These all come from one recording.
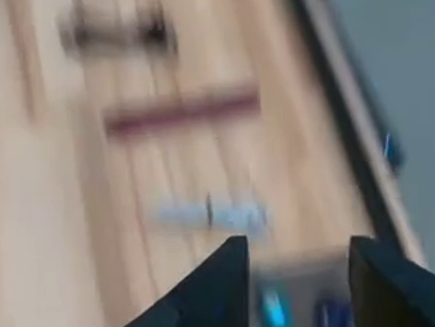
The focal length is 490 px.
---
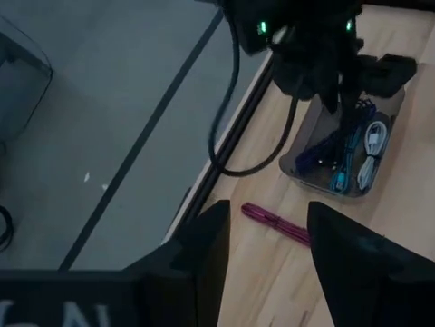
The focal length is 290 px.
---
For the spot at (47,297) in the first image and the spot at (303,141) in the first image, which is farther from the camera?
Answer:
The spot at (303,141) in the first image.
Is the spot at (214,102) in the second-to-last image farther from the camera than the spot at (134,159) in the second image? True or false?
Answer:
False.
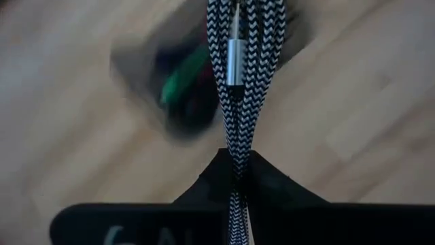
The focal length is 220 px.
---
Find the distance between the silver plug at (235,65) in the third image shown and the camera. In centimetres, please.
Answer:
Roughly 8 cm.
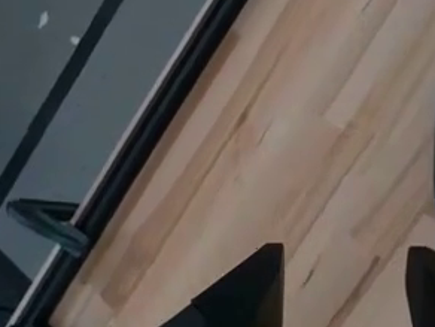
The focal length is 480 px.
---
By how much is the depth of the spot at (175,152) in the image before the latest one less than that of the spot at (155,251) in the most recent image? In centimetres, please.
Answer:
18 cm.
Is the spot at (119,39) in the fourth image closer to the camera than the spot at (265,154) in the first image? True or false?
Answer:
False.
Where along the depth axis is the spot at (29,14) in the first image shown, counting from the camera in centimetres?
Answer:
Roughly 58 cm.
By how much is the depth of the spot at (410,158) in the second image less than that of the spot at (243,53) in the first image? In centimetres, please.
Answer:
13 cm.
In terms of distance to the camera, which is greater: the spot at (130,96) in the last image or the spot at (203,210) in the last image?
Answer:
The spot at (130,96) in the last image.
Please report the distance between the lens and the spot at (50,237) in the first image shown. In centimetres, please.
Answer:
Roughly 48 cm.
